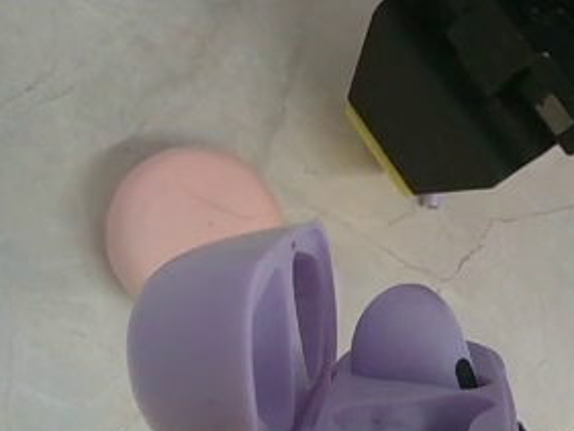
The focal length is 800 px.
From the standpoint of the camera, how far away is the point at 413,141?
0.23m

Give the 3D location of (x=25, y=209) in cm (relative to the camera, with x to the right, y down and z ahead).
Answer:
(-6.9, -0.2, 22.7)

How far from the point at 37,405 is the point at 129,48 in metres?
0.11

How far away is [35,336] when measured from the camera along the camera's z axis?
219mm

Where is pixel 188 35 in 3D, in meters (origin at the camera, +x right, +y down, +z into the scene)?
(-0.031, -0.058, 0.264)

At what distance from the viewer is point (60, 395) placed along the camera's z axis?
0.711 feet

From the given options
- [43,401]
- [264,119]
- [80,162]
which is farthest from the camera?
[264,119]

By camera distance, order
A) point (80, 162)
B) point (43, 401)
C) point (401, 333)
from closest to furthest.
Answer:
point (401, 333), point (43, 401), point (80, 162)

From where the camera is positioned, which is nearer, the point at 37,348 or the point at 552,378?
the point at 37,348

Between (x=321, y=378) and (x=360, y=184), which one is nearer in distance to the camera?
(x=321, y=378)

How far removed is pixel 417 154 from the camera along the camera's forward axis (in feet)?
0.77

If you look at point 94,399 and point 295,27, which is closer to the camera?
point 94,399

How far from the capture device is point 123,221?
0.22 meters

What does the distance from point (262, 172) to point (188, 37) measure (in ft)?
0.16

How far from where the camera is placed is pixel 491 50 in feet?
0.62

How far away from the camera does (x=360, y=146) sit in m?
0.28

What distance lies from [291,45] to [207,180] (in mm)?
74

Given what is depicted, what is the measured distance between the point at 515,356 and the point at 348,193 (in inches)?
3.34

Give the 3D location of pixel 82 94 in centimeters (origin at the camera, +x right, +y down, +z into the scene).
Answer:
(-5.8, -3.5, 24.3)

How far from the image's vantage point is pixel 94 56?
0.814 ft

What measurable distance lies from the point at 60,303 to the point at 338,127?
0.355 feet

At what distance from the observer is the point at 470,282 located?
0.926 ft
